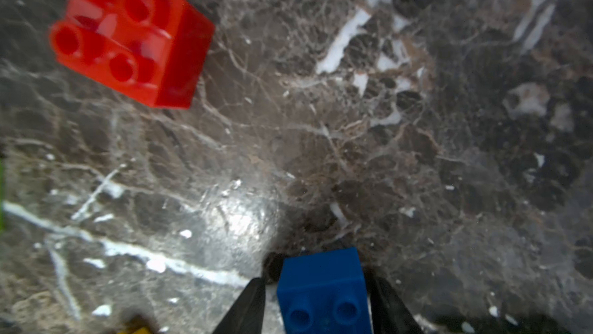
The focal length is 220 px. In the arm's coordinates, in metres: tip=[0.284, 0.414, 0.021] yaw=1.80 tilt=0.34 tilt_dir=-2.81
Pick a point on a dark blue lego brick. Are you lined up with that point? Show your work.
Dark blue lego brick: pixel (322, 299)
Spot straight below the gripper: (317, 287)
Offset right in the picture ≈ 0.003 m
Offset up in the picture ≈ 0.007 m, after correcting for the viewing angle (in raw pixels, the point is below the landing spot)
Picture right, in the arm's axes = (cos(yaw), sin(yaw)) = (cos(1.80), sin(1.80)) = (-0.227, 0.974)
Picture up, in the arm's axes = (-sin(yaw), cos(yaw)) = (-0.974, -0.227)
Move = offset right × picture right + offset up × picture up = 0.003 × (-0.227, 0.974) + 0.007 × (-0.974, -0.227) = (-0.007, 0.001) m
New position = tip + move = (0.284, 0.414) + (-0.007, 0.001) = (0.277, 0.415) m
Length of the move = √((-0.007)² + 0.001²) = 0.007 m
Lined up (within 0.02 m)? 0.007 < 0.02, so yes
